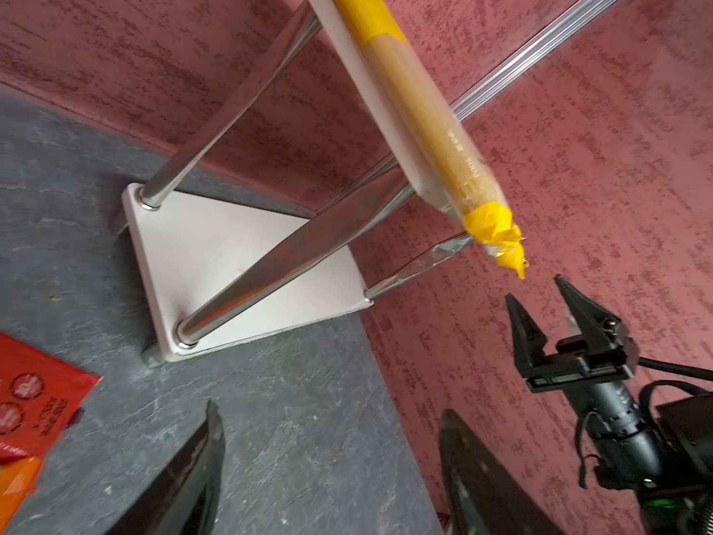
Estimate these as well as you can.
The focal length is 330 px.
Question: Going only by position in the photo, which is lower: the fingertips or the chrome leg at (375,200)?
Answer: the fingertips

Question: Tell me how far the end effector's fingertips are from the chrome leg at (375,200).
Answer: 16.5 cm

